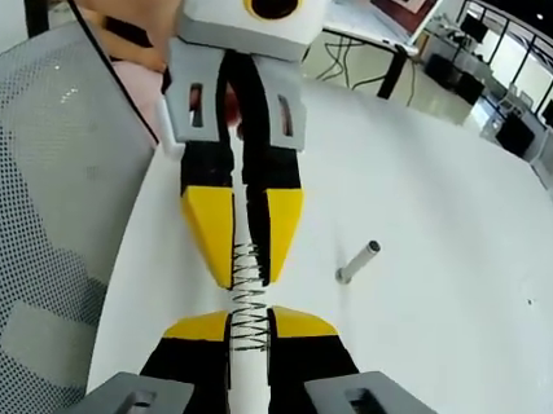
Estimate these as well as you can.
What is the depth value of pixel (87, 168)?
(A) 5.3 centimetres
(B) 19.6 centimetres
(C) 12.7 centimetres
(D) 8.2 centimetres
B
What is the depth value of pixel (170, 92)?
(A) 6.0 centimetres
(B) 23.2 centimetres
(C) 3.1 centimetres
(D) 11.8 centimetres
D
What is the depth value of pixel (82, 334)?
(A) 17.1 centimetres
(B) 5.6 centimetres
(C) 29.8 centimetres
(D) 9.8 centimetres
A
What is the depth value of pixel (351, 320)?
(A) 11.2 centimetres
(B) 5.6 centimetres
(C) 22.4 centimetres
(D) 2.8 centimetres
C
What is the depth value of pixel (144, 162)?
(A) 27.7 centimetres
(B) 13.2 centimetres
(C) 58.1 centimetres
(D) 6.3 centimetres
A
